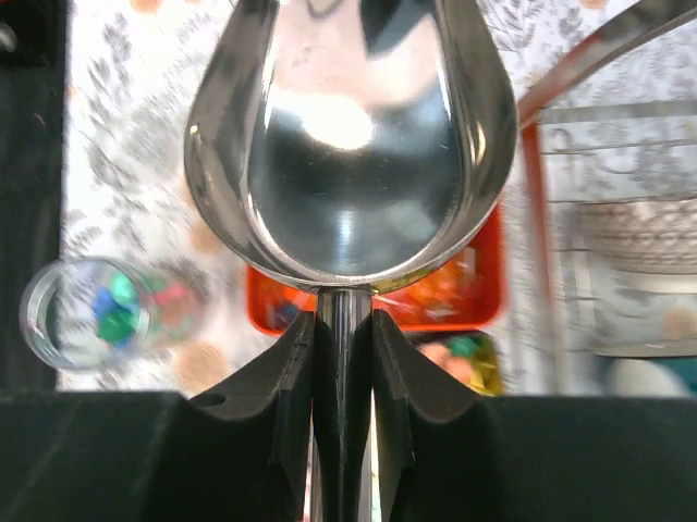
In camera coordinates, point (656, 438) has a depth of 3.2 cm.
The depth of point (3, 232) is 33.9 cm.
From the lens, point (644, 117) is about 38.7 cm away.
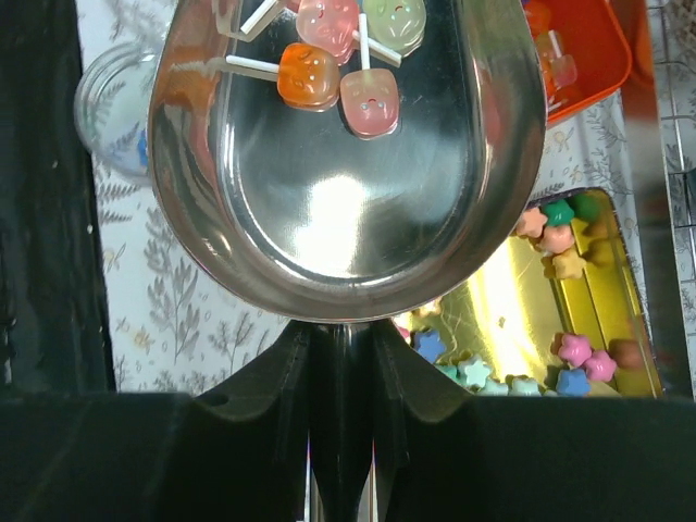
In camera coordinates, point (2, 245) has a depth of 29.2 cm.
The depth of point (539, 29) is 32.1 cm.
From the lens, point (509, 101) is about 15.0 cm away.
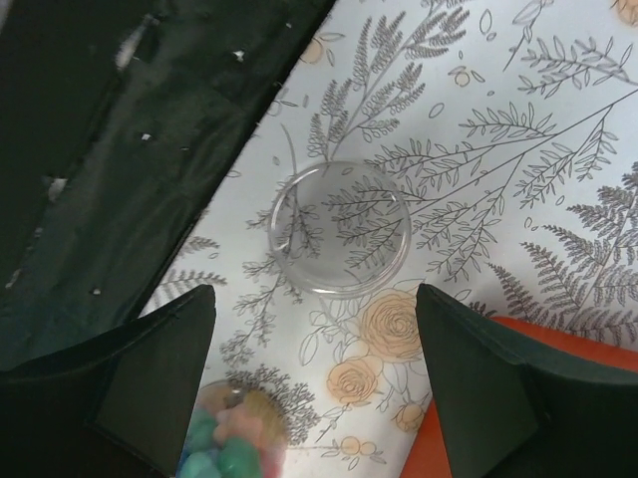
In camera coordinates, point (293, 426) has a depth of 22.3 cm.
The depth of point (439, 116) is 17.3 cm.
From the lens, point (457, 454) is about 10.5 cm away.
